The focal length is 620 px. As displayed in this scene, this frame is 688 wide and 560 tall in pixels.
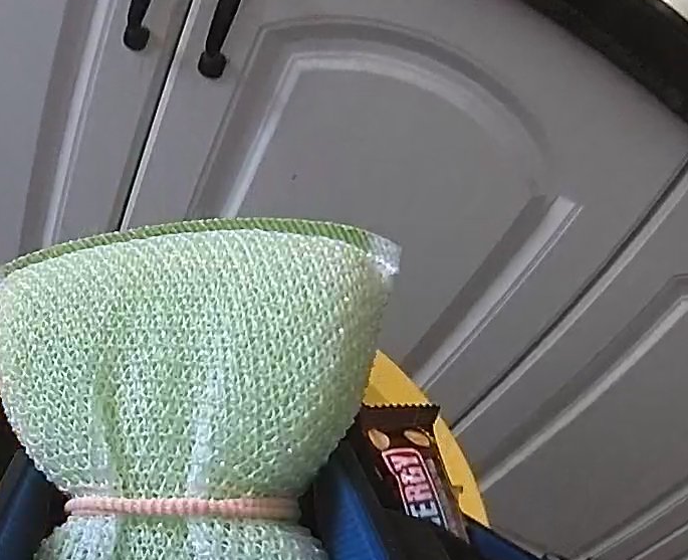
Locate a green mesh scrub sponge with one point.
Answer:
(186, 383)

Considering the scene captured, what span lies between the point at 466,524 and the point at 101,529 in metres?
0.143

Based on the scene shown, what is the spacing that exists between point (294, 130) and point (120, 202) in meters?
0.181

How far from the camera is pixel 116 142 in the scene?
49.1 cm

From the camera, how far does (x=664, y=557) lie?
0.739 metres

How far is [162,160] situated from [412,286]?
0.785 ft

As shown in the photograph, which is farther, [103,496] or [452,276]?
[452,276]

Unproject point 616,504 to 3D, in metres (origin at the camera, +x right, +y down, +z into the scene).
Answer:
(0.354, 0.261, 0.683)

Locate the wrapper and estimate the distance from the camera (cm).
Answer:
(408,472), 19.9 cm

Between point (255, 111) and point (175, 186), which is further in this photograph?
point (175, 186)

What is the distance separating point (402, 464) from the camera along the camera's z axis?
0.659 ft

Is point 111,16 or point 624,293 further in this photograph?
point 624,293

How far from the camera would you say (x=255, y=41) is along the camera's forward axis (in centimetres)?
42.9

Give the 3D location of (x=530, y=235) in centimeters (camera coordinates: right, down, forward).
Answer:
(15.6, -3.7, 49.5)

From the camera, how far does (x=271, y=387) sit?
0.344 feet

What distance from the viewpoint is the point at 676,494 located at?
0.657 meters

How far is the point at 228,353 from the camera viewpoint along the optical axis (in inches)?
4.20

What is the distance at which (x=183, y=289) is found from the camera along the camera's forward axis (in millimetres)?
110

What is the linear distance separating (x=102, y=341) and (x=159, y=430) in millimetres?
20
